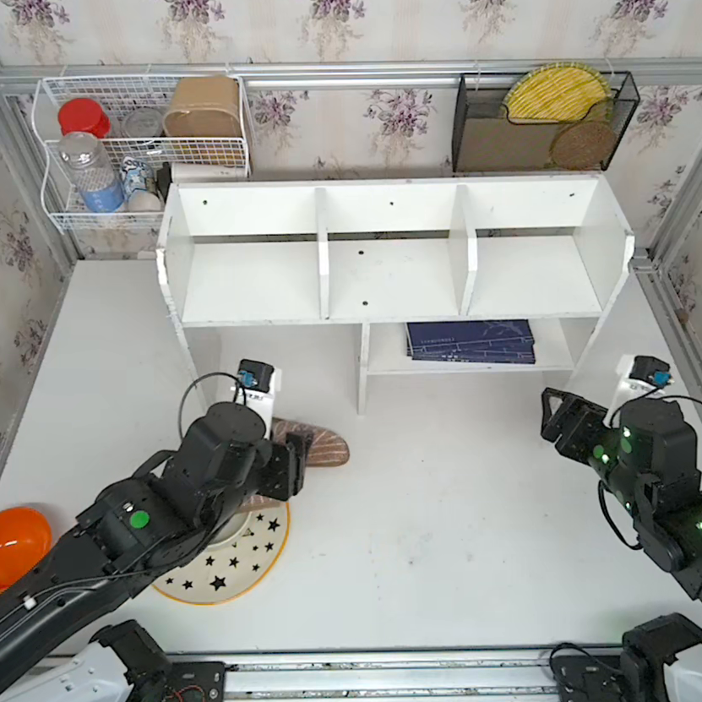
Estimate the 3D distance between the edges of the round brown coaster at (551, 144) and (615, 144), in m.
0.10
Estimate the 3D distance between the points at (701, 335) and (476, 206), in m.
0.62
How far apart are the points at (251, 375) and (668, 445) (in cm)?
40.6
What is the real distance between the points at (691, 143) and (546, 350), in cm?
49.2
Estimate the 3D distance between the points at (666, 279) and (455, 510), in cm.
70.7
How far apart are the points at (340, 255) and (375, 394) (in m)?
0.27
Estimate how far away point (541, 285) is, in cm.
85.0
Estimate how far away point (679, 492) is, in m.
0.60
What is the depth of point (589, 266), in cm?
87.3
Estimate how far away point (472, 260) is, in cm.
74.9
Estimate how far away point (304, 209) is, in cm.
82.9
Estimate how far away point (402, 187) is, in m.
0.81
